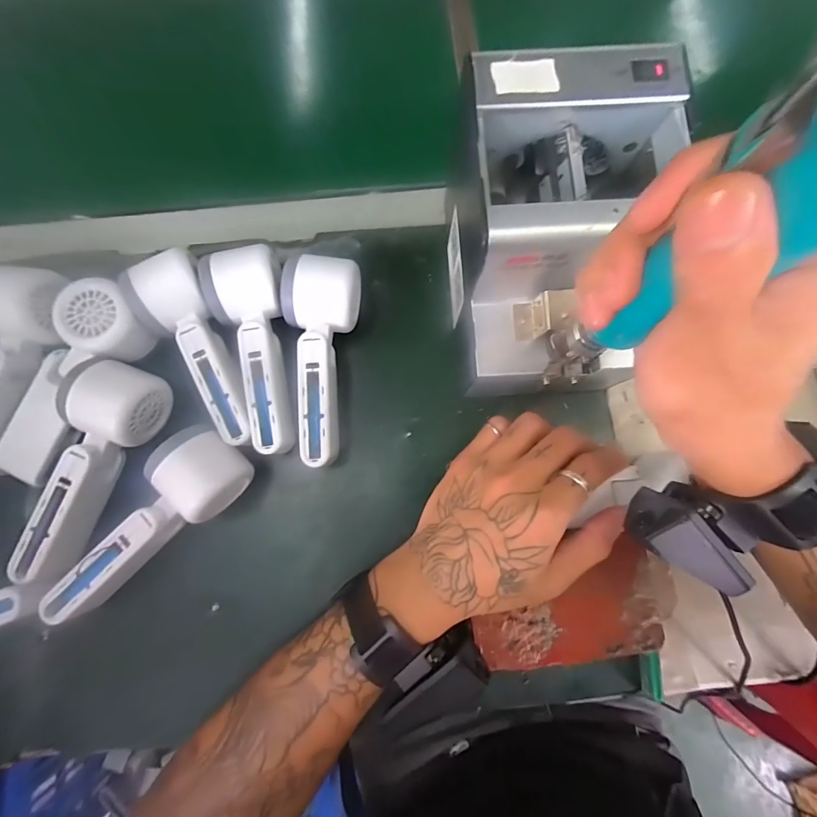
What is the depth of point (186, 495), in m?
0.267
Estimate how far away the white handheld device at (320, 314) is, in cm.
32.3
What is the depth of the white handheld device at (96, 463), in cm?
29.4
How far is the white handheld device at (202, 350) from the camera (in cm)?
31.1
